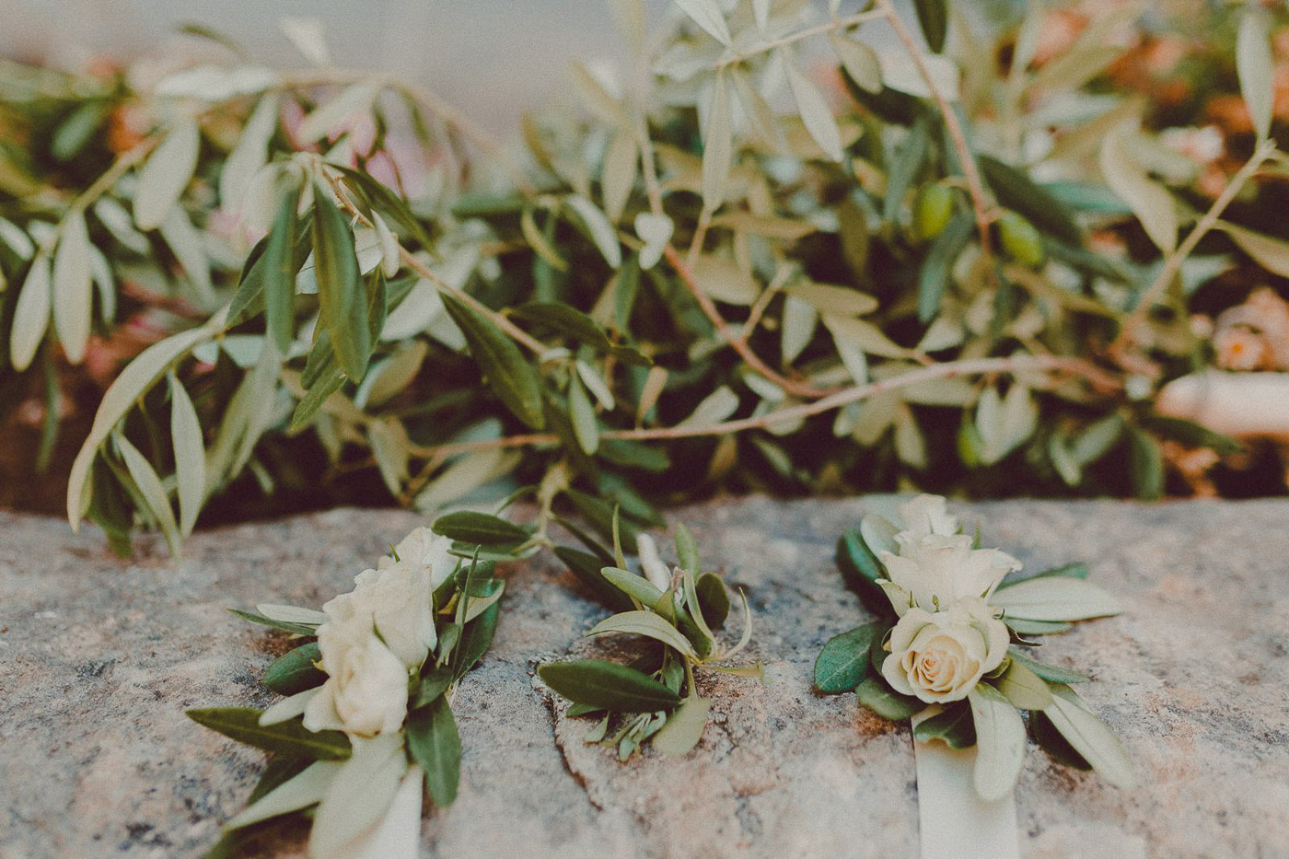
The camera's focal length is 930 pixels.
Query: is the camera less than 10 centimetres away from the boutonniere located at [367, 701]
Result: no
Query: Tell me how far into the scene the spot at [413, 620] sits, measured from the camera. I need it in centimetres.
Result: 24.2 centimetres
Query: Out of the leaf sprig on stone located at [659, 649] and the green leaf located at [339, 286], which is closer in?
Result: the green leaf
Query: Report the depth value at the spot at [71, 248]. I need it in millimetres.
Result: 318 millimetres
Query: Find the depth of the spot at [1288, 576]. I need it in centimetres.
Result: 31.7 centimetres
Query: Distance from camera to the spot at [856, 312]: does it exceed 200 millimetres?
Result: yes
